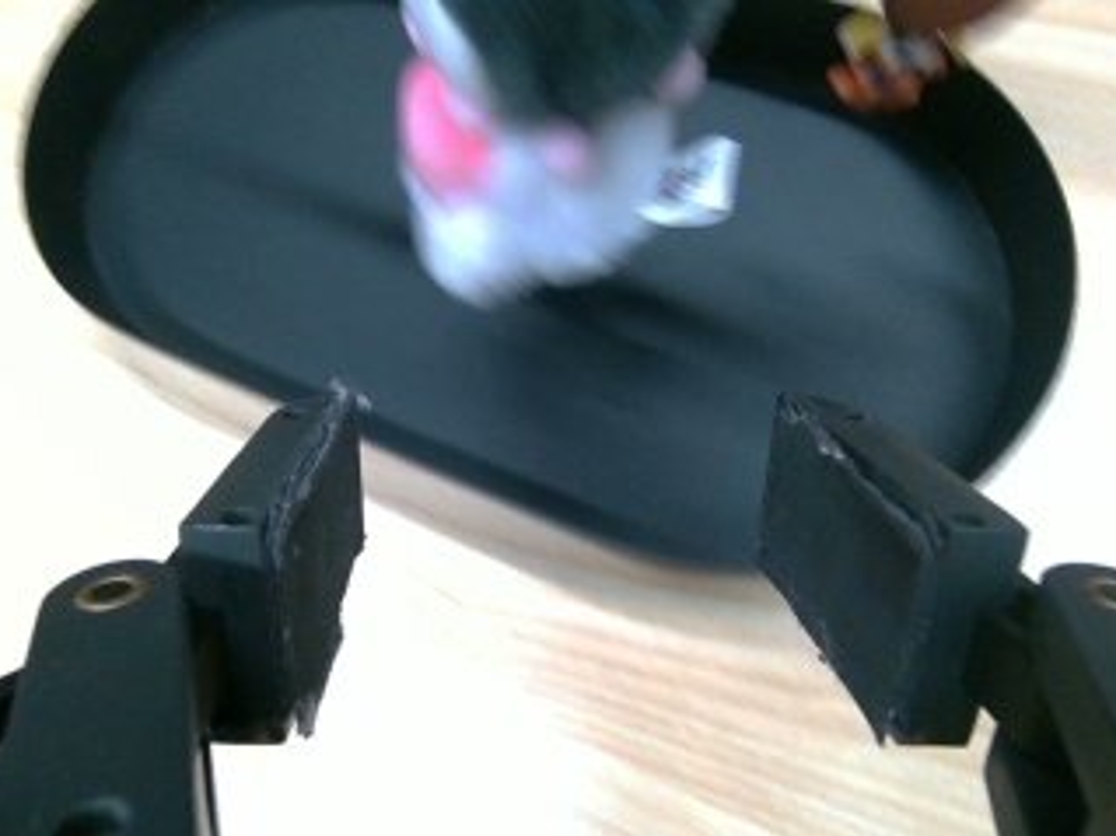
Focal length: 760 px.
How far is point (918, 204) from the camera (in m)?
0.207
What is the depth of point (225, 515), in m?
0.071
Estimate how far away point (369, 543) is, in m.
0.212
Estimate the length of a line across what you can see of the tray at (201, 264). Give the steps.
Physical size ≈ 26.9 cm
Edges: (64, 285), (1072, 285)
Size in the image = 1072 − 64 = 1008 px
